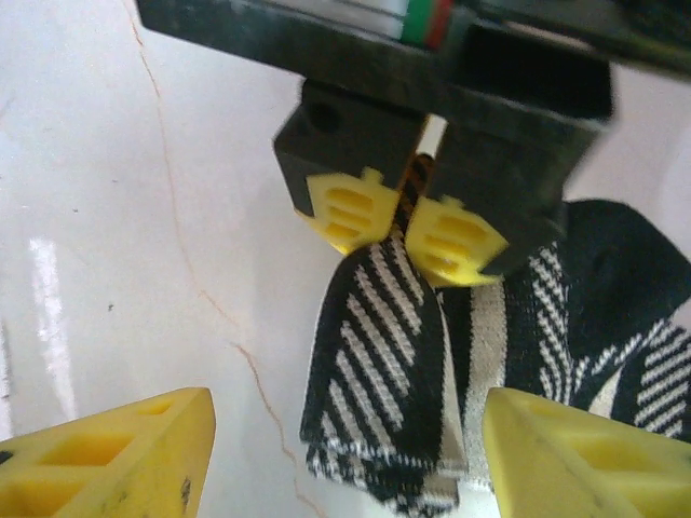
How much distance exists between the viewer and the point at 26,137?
0.459 ft

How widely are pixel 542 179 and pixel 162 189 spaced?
122 millimetres

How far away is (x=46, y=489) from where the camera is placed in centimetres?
5.9

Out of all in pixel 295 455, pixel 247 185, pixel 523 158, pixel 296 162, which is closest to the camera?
pixel 523 158

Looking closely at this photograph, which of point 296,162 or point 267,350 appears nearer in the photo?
point 296,162

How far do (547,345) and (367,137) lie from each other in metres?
0.094

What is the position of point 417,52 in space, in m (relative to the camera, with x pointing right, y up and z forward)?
(0.009, 0.026, 0.054)

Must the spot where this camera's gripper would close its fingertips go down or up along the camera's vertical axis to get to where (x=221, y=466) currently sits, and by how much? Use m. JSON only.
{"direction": "down", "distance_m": 0.027}

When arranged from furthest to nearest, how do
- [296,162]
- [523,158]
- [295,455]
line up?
[295,455] → [296,162] → [523,158]

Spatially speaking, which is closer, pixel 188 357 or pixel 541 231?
pixel 541 231

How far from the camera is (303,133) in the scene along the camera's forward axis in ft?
0.258

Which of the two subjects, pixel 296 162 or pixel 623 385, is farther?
pixel 623 385

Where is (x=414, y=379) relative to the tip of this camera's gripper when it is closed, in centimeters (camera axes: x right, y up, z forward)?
(1.5, 0.5, 0.5)

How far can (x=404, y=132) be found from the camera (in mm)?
70

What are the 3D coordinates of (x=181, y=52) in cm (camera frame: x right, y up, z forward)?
(-6.2, 7.9, 16.1)

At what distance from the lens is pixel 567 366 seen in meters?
0.130

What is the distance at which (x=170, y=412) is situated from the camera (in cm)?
7.8

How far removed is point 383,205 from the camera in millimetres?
92

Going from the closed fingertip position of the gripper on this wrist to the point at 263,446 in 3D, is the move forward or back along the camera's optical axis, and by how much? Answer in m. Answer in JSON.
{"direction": "forward", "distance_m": 0.033}

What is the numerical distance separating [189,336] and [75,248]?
1.80 inches

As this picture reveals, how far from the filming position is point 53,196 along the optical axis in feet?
0.446

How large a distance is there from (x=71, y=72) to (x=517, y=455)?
0.590 feet

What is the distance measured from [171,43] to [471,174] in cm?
14.5

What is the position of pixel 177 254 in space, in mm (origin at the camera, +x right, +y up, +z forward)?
(-54, 2, 139)

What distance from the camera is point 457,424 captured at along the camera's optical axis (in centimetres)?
10.0

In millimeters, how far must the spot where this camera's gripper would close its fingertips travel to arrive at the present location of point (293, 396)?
43
